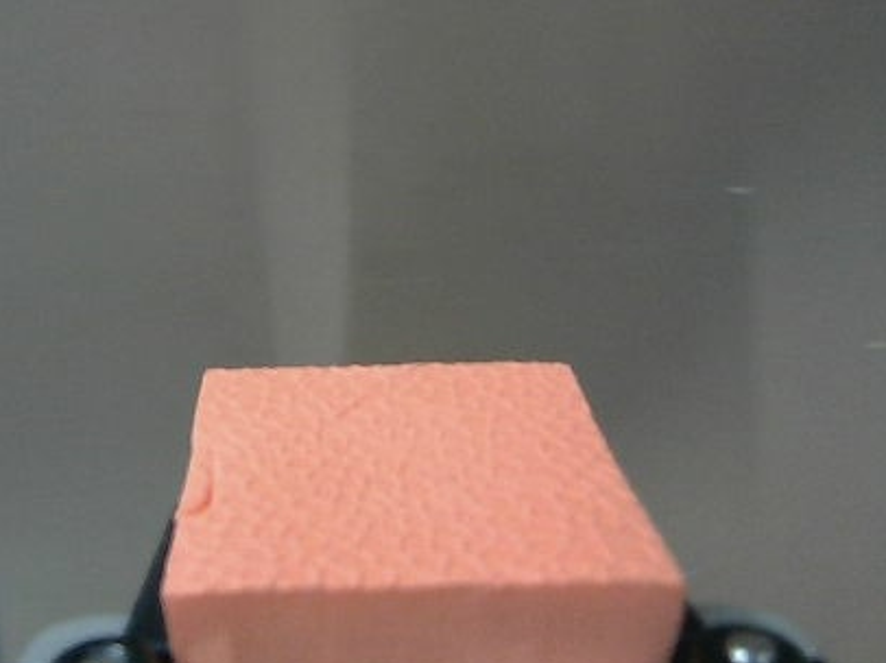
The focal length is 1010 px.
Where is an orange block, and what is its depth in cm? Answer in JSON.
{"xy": [411, 537], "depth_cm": 11.5}
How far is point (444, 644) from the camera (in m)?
0.108
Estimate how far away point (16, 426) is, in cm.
22.3
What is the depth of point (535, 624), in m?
0.109
